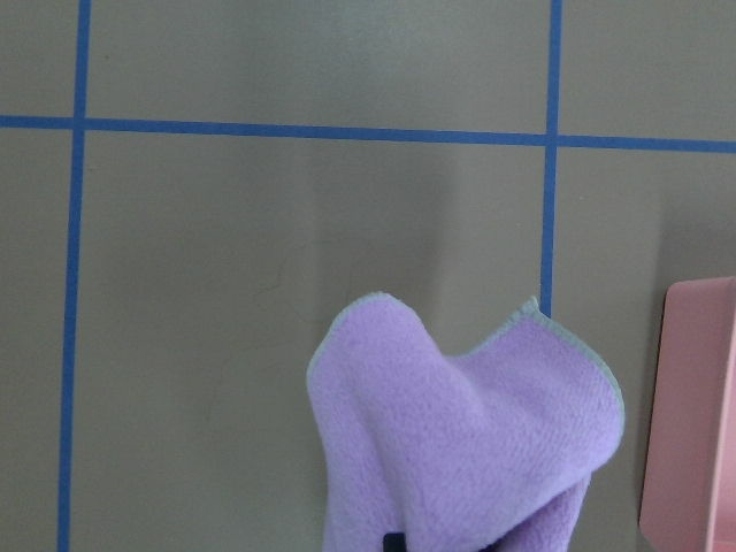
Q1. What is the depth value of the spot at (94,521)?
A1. 44.5 centimeters or so.

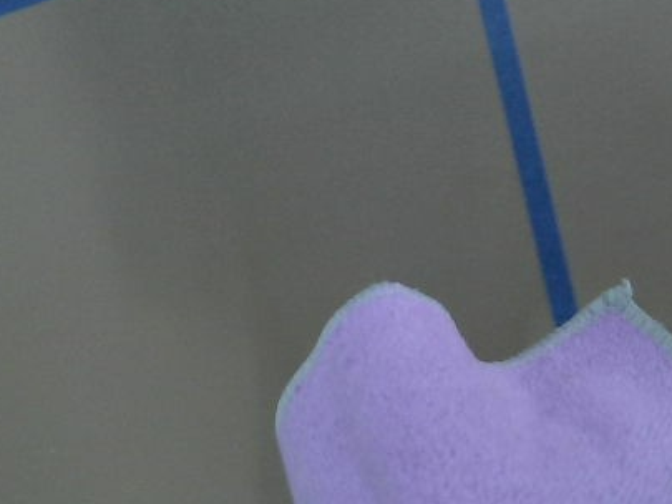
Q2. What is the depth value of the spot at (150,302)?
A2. 32.7 centimeters or so.

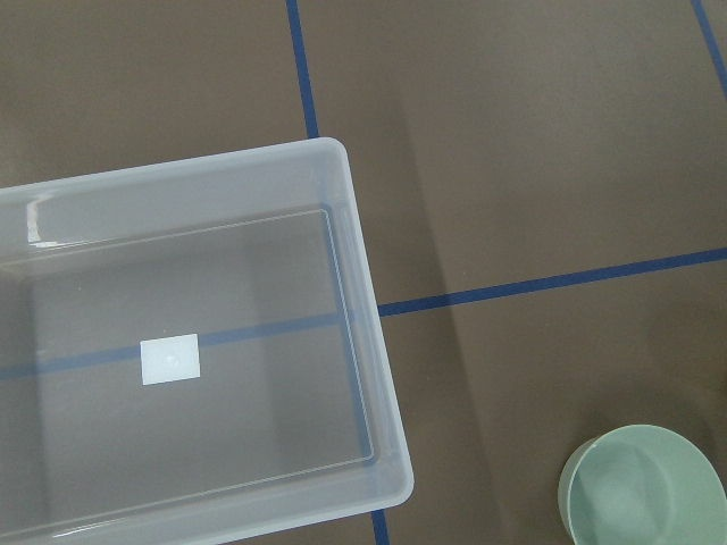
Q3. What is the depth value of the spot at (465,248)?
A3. 45.4 centimeters or so.

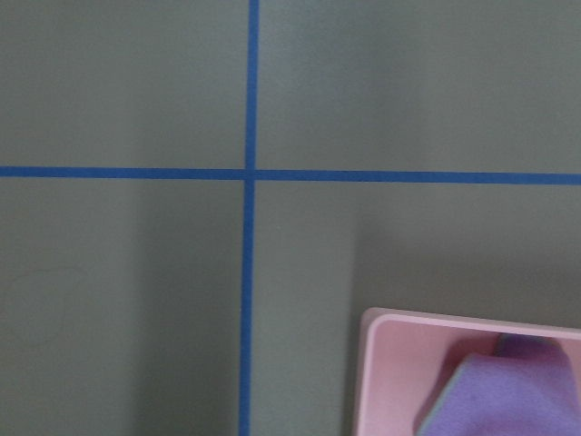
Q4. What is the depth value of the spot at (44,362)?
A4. 38.6 centimeters or so.

